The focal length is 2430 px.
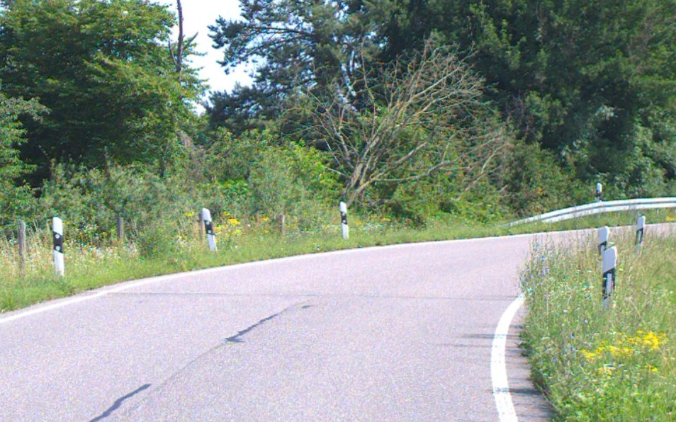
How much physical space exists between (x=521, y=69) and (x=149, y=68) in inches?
858

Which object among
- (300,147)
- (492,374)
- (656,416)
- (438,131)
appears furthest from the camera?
(438,131)

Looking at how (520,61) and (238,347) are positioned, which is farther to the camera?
(520,61)

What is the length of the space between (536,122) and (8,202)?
1009 inches

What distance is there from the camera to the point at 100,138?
2405 inches

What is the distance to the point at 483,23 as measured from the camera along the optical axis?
252 ft

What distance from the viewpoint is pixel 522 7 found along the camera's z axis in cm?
7661

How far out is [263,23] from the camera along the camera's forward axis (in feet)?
262

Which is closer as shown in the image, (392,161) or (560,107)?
(392,161)

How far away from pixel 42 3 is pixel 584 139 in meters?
22.5

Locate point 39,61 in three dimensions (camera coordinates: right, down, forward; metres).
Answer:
(-7.90, -3.94, 64.05)

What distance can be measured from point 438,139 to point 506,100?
24.0 ft

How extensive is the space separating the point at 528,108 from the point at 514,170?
9.33ft

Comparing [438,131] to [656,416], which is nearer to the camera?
[656,416]

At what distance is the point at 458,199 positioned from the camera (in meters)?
68.1

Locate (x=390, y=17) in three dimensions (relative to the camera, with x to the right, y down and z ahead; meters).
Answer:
(1.64, -6.06, 76.80)

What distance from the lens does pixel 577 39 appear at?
77.3 m

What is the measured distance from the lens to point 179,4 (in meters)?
60.2

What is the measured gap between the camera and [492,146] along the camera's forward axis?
74767mm

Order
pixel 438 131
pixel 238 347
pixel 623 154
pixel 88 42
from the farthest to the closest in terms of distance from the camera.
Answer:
pixel 623 154 → pixel 438 131 → pixel 88 42 → pixel 238 347

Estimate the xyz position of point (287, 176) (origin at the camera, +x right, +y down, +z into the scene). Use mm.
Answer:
(-1225, -827, 58780)

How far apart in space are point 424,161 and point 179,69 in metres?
8.97

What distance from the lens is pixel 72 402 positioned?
17.2 m
